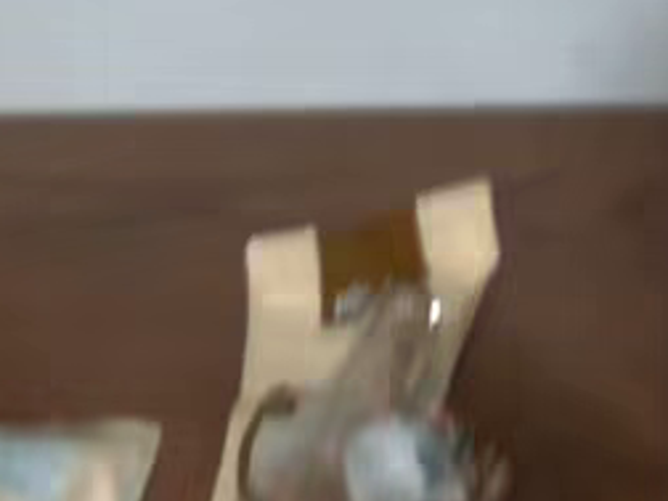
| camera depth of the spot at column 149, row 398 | 48.4 centimetres |
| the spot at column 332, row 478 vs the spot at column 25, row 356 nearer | the spot at column 332, row 478 |
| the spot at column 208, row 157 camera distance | 62.5 centimetres |
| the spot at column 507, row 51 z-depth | 58.7 centimetres |
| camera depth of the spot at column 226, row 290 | 53.3 centimetres |
